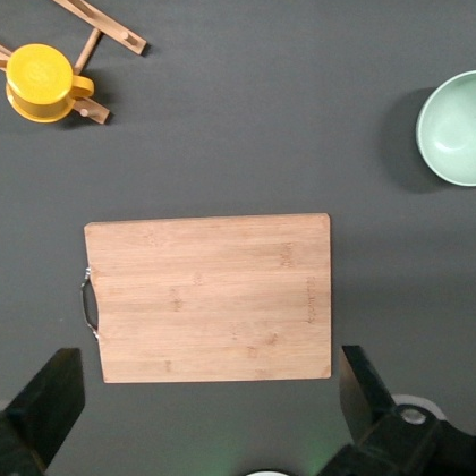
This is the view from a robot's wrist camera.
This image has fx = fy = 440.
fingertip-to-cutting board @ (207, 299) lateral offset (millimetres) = left 35
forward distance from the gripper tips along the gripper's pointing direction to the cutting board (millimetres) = 436
